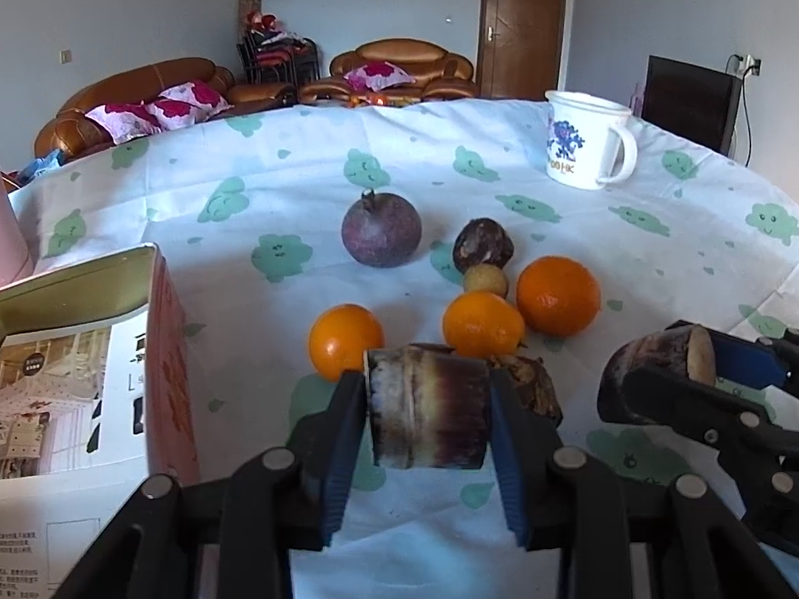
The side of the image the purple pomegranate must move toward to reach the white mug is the right.
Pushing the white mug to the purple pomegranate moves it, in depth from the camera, closer
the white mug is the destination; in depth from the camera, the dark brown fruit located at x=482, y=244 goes farther
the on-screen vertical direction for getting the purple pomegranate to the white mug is up
